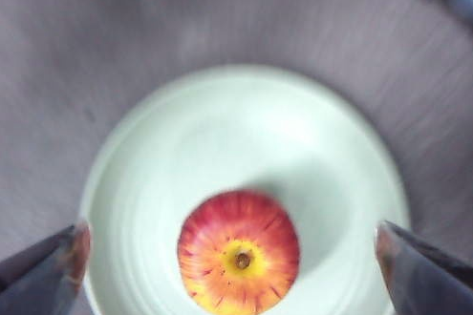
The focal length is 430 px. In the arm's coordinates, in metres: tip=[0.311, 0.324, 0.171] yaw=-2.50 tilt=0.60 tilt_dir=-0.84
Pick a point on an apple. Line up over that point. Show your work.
Apple: pixel (239, 253)
Spot straight below the gripper: (242, 238)
Offset right in the image ≈ 0.000 m
Offset up in the image ≈ -0.007 m
Image right, in the arm's axes = (cos(yaw), sin(yaw)) = (cos(-2.50), sin(-2.50)) = (-0.801, -0.598)
Image up, in the arm's axes = (-sin(yaw), cos(yaw)) = (0.598, -0.801)
Move = offset right * image right + offset up * image up = 0.000 * (-0.801, -0.598) + (-0.007) * (0.598, -0.801) = (-0.004, 0.006) m
Goal = tip + move = (0.311, 0.324) + (-0.004, 0.006) = (0.307, 0.330) m
Length of the move = sqrt((-0.004)^2 + 0.006^2) = 0.007 m
Already lined up (within 0.02 m)? 0.007 < 0.02, so yes
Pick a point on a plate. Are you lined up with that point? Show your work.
Plate: pixel (208, 142)
Spot straight below the gripper: (242, 238)
Offset right in the image ≈ -0.024 m
Offset up in the image ≈ 0.063 m
Image right, in the arm's axes = (cos(yaw), sin(yaw)) = (cos(-2.50), sin(-2.50)) = (-0.801, -0.598)
Image up, in the arm's axes = (-sin(yaw), cos(yaw)) = (0.598, -0.801)
Move = offset right * image right + offset up * image up = -0.024 * (-0.801, -0.598) + 0.063 * (0.598, -0.801) = (0.057, -0.036) m
Goal = tip + move = (0.311, 0.324) + (0.057, -0.036) = (0.368, 0.288) m
Length of the move = sqrt(0.057^2 + (-0.036)^2) = 0.067 m
Lined up (within 0.02 m)? 0.067 >= 0.02, so no
